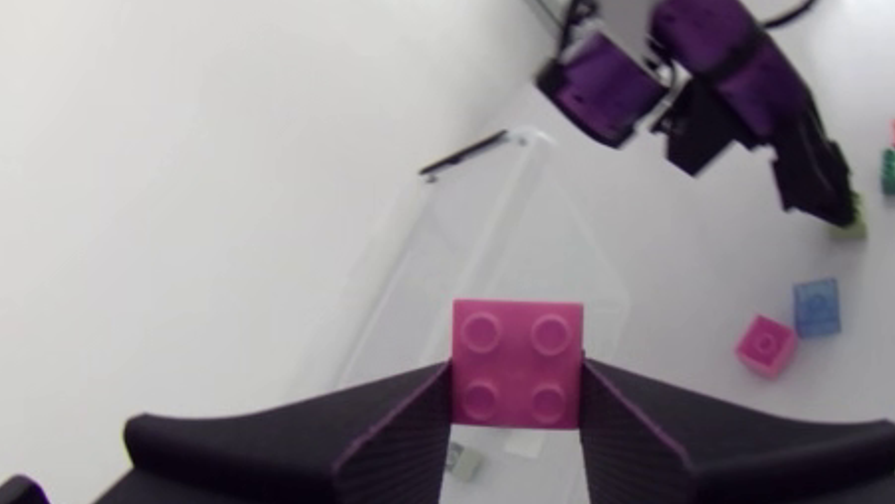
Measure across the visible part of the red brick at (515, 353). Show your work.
Physical size ≈ 3.0 cm
Endpoints: (513, 428), (518, 303)
Size in the image = sqrt((518 - 513)^2 + (428 - 303)^2) = 125 px
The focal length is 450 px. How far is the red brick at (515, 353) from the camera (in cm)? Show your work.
Depth = focal length * physical size / size in the image = 450 * 3.0 / 125 = 10.8 cm
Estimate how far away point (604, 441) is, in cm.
8.0
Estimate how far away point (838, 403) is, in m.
0.212
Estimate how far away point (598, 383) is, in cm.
8.7
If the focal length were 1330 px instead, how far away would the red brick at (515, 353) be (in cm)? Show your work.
Depth = focal length * physical size / size in the image = 1330 * 3.0 / 125 = 31.9 cm
